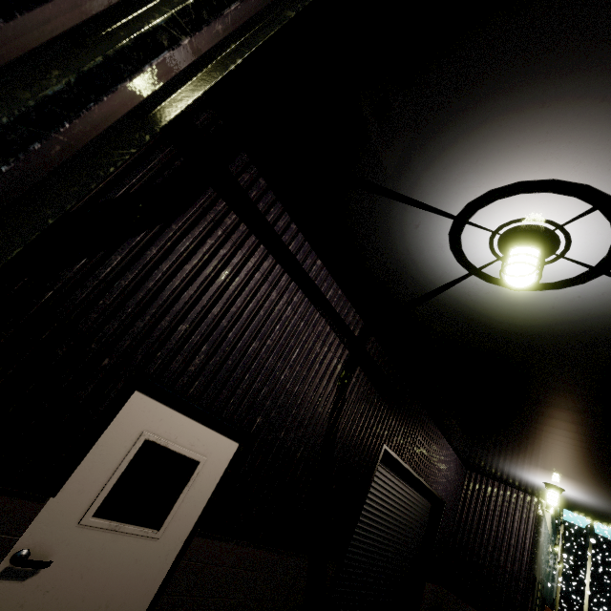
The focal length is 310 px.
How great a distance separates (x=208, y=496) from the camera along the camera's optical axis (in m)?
3.35

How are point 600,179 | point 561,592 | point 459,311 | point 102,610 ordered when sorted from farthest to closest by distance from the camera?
point 561,592
point 459,311
point 102,610
point 600,179

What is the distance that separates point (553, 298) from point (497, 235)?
92 centimetres

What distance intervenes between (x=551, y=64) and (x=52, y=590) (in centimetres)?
492

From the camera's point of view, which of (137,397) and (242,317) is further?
(242,317)

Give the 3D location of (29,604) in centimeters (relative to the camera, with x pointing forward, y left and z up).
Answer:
(230, 208, -225)

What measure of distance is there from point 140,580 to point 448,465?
864 cm

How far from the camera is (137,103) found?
2.43ft

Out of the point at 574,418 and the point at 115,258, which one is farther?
the point at 574,418

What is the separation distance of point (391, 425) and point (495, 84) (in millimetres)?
5784

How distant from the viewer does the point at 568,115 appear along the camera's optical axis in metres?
1.80

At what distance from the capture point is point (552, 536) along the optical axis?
15289mm

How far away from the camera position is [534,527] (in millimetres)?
8742

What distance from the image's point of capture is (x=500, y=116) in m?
1.96

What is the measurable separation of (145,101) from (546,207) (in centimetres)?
269

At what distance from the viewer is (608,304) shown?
270 centimetres

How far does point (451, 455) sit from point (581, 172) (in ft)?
30.4

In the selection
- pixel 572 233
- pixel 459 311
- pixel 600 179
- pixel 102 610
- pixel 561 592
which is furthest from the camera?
pixel 561 592

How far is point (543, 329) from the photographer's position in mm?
3326

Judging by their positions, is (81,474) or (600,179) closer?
(600,179)

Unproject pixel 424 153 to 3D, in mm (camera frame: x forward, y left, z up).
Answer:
(2383, -927, 1188)

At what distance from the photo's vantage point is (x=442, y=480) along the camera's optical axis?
28.5 feet

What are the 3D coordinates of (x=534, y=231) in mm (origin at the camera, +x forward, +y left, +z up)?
(2465, -1845, 597)
